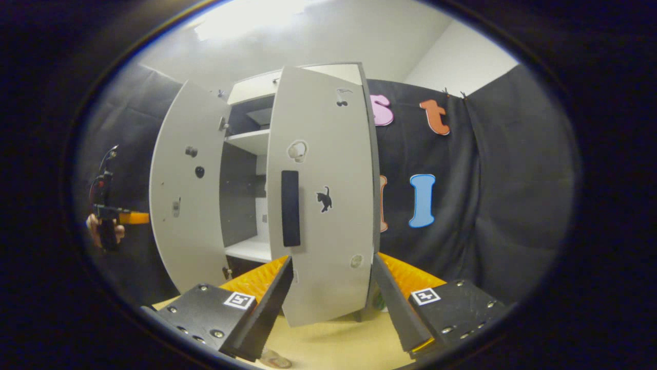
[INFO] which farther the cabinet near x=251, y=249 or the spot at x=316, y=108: the cabinet near x=251, y=249
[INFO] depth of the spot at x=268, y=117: 62.0 cm
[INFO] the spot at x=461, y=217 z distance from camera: 73.0 cm
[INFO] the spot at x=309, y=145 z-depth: 33.0 cm
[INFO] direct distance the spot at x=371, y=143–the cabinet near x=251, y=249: 55.3 cm
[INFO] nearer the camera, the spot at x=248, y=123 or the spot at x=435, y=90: the spot at x=248, y=123
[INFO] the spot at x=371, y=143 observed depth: 41.4 cm
